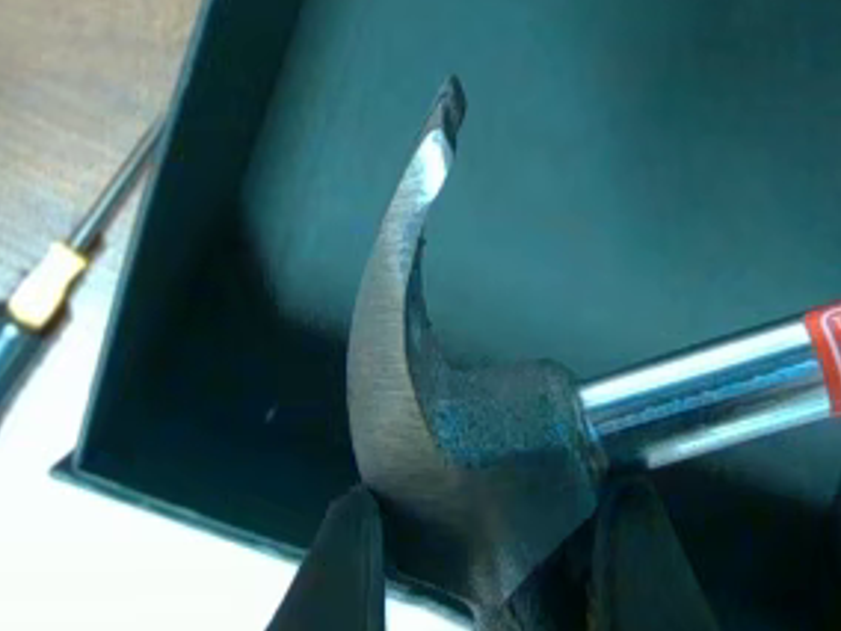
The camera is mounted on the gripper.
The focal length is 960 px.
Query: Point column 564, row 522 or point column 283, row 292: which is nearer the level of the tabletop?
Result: point column 283, row 292
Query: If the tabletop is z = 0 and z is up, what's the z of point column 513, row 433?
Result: 7.6 in
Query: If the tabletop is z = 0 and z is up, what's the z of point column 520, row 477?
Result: 7.7 in
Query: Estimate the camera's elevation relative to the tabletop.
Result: 11.0 in
